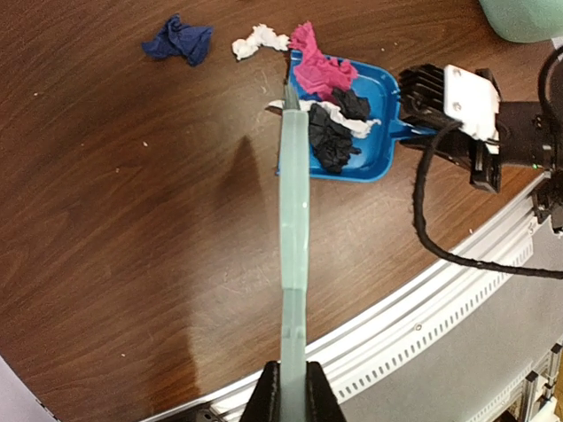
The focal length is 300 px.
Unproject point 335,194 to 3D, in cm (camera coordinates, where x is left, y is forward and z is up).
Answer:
(-5.8, 31.6, 1.8)

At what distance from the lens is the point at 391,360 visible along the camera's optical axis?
369mm

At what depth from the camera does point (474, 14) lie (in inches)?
12.45

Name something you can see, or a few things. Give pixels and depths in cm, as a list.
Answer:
- mint-green brush (295, 201): 9.5 cm
- dark blue wad (180, 41): 24.7 cm
- white wad (257, 41): 27.2 cm

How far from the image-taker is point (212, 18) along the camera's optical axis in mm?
262

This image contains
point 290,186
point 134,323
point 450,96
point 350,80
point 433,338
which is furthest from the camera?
point 433,338

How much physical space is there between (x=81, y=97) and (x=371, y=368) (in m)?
0.490

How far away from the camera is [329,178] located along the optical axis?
0.964 feet

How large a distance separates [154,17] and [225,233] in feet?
0.802

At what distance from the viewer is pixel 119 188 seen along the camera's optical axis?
27.2cm

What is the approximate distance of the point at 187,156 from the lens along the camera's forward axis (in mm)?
281

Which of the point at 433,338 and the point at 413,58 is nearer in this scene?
the point at 413,58

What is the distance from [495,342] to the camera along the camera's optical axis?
418mm

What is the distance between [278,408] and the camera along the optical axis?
0.233 ft

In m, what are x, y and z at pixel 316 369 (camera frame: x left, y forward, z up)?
(-0.011, 0.082, -0.049)

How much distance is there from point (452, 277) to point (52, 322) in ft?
1.754

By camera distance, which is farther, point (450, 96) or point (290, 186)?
point (450, 96)

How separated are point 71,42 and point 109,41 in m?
0.049
